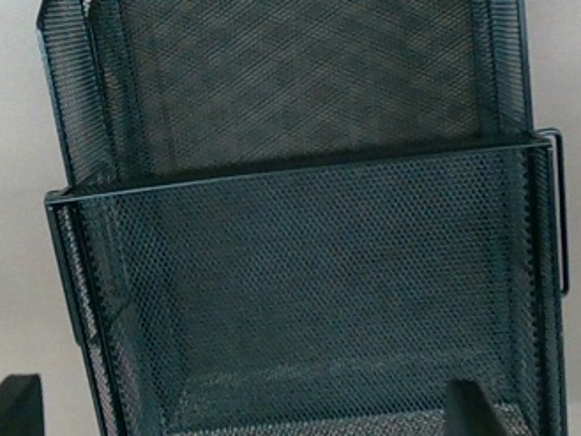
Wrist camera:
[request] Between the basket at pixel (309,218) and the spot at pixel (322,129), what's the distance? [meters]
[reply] The distance from the basket at pixel (309,218) to the spot at pixel (322,129) is 0.06 metres.
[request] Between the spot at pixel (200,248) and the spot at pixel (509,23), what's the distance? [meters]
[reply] The distance from the spot at pixel (200,248) to the spot at pixel (509,23) is 0.26 metres.
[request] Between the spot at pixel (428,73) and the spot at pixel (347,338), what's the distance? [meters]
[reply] The distance from the spot at pixel (428,73) to the spot at pixel (347,338) is 0.20 metres.
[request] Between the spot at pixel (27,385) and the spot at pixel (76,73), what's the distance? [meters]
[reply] The distance from the spot at pixel (27,385) to the spot at pixel (76,73) is 0.27 metres.
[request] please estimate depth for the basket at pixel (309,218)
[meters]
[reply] The z-distance from the camera to the basket at pixel (309,218) is 0.48 metres.
